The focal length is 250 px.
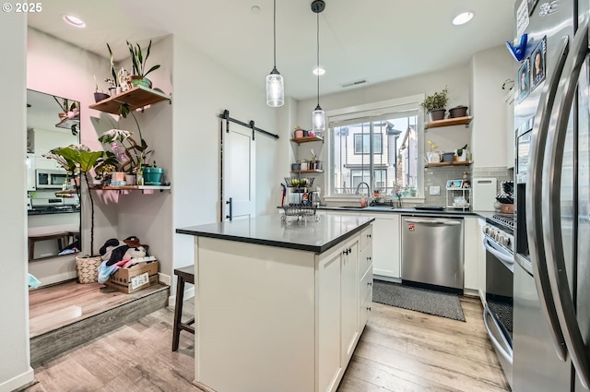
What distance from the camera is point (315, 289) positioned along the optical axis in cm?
118

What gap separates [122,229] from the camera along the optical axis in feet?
10.4

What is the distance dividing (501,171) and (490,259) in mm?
1584

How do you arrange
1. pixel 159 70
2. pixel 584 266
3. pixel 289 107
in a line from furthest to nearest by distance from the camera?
1. pixel 289 107
2. pixel 159 70
3. pixel 584 266

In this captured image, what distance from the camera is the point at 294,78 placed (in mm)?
3754

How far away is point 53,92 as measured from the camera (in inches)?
107

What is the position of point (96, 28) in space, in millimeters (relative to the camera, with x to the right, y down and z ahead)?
(-2045, -1727, 2539)

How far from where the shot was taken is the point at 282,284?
128cm

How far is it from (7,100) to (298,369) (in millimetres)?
2308

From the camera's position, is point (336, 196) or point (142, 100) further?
point (336, 196)

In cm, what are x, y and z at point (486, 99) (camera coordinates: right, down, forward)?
(231, -117, 298)

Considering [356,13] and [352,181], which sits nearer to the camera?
[356,13]

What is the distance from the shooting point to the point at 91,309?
217 centimetres

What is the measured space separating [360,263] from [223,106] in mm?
2730

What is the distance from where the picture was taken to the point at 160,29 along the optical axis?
2600 millimetres

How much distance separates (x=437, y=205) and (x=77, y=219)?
15.3 feet

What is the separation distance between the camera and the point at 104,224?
311 cm

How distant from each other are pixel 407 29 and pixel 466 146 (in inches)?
70.3

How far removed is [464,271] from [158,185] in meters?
3.57

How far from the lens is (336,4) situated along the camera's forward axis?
7.27 ft

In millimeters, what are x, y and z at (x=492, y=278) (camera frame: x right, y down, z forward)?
(1468, 609, 1831)

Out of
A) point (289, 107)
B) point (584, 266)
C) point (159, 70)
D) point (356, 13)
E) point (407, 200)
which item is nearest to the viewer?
point (584, 266)

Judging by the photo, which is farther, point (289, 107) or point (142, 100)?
point (289, 107)
